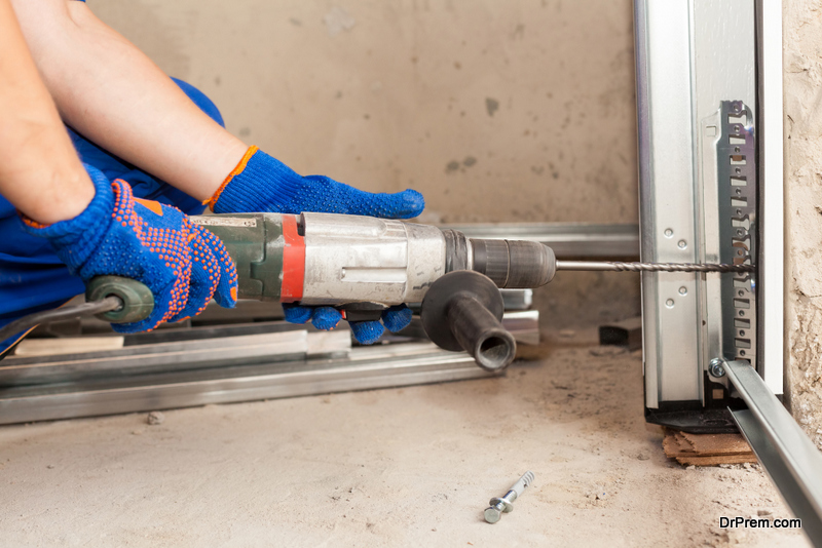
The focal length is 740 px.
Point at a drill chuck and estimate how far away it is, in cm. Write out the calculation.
Location: (501, 260)
Endpoints: (446, 248), (556, 271)
Size in the image = √((556 − 446)² + (271 − 248)²) = 112 px
Real size ≈ 10.2 cm
Depth = focal length × real size ÷ size in the image = 740 × 10.2 ÷ 112 = 67.4 cm
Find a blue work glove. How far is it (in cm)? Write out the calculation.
Location: (303, 192)
Endpoints: (223, 184), (424, 206)
Size in the image = √((424 − 223)² + (206 − 184)²) = 202 px
Real size ≈ 19.8 cm
Depth = focal length × real size ÷ size in the image = 740 × 19.8 ÷ 202 = 72.5 cm
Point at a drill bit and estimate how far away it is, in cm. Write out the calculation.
Location: (651, 267)
Endpoints: (557, 265), (754, 269)
Size in the image = √((754 − 557)² + (269 − 265)²) = 197 px
Real size ≈ 19.1 cm
Depth = focal length × real size ÷ size in the image = 740 × 19.1 ÷ 197 = 71.7 cm
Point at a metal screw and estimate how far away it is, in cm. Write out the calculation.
Location: (508, 499)
Endpoints: (486, 520), (532, 472)
Size in the image = √((532 − 486)² + (520 − 472)²) = 66 px
Real size ≈ 6.2 cm
Depth = focal length × real size ÷ size in the image = 740 × 6.2 ÷ 66 = 69.5 cm
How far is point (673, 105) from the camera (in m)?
0.733
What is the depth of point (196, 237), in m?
0.602
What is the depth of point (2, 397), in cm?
99.1
